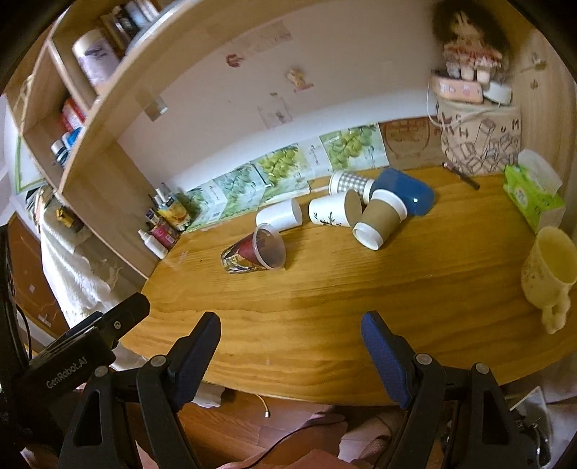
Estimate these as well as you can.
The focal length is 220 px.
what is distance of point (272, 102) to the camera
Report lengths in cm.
44.4
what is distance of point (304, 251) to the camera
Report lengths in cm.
42.0
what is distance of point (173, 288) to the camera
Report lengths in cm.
54.4
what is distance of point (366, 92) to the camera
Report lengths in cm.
38.6
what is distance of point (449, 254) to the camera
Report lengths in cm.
28.4
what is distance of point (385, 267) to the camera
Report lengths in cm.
32.5
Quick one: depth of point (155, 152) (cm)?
58.0
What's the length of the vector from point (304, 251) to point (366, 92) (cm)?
39.0
